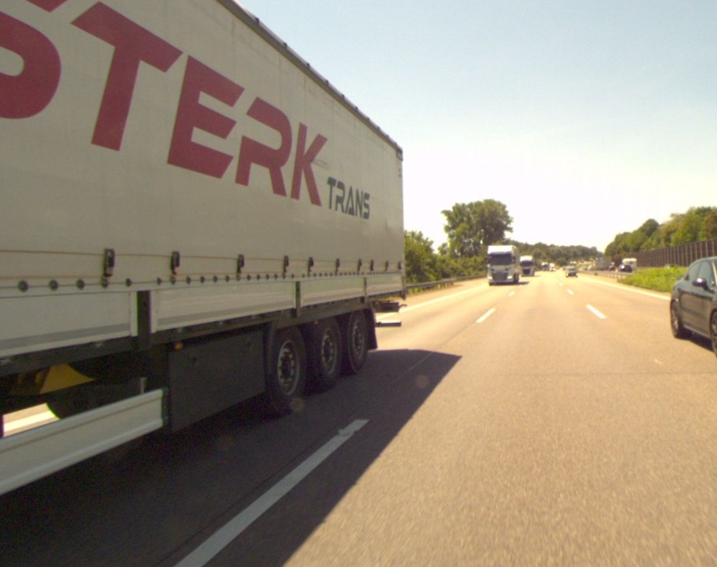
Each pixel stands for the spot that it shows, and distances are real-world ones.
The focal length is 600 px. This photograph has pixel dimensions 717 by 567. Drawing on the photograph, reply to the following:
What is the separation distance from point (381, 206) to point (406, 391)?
12.0 feet

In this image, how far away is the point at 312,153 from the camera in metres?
7.71

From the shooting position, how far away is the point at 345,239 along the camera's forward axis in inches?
349

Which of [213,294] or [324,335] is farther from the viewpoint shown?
[324,335]

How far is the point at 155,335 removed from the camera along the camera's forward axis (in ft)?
15.9

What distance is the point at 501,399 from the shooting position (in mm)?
7418

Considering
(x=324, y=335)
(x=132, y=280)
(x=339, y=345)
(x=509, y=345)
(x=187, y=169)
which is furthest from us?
(x=509, y=345)

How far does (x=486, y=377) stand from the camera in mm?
9120

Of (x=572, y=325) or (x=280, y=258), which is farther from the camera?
(x=572, y=325)

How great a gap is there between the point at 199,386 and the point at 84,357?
140cm

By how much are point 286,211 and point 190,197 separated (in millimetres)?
1776

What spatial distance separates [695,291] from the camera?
11399 mm

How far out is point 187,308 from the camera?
5.25 m

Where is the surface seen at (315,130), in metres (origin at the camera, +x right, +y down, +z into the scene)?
(-0.44, -1.87, 7.79)

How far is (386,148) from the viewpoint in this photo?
11031mm

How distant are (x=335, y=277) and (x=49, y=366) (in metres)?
4.65

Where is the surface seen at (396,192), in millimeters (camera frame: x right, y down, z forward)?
(806, -1739, 11797)

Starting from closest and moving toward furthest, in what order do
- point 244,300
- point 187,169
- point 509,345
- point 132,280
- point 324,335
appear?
point 132,280 < point 187,169 < point 244,300 < point 324,335 < point 509,345

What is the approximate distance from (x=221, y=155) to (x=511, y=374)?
18.2 ft

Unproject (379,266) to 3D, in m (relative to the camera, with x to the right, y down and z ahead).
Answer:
(0.44, -0.29, 10.52)

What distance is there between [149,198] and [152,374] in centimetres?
133

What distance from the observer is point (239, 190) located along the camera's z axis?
609cm

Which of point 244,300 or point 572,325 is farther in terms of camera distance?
point 572,325
